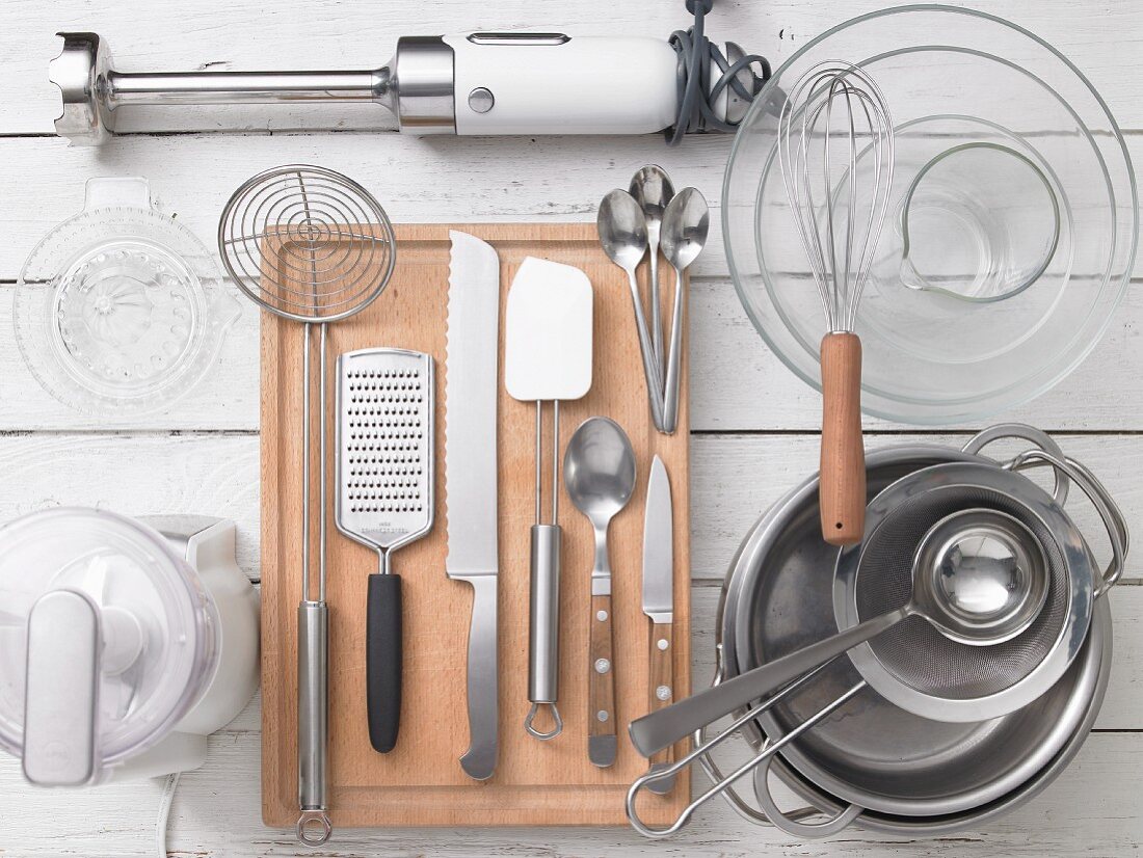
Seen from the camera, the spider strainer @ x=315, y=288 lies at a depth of 82.9 centimeters.
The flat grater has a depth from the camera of 80.7 centimeters.
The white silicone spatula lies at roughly 81.2 centimeters from the camera.
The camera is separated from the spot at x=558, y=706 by 81.8 centimeters.
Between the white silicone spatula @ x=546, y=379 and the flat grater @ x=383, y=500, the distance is 11.6 centimeters.
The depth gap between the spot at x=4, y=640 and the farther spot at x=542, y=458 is 12.4 centimeters.
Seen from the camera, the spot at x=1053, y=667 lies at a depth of 75.9 centimeters.
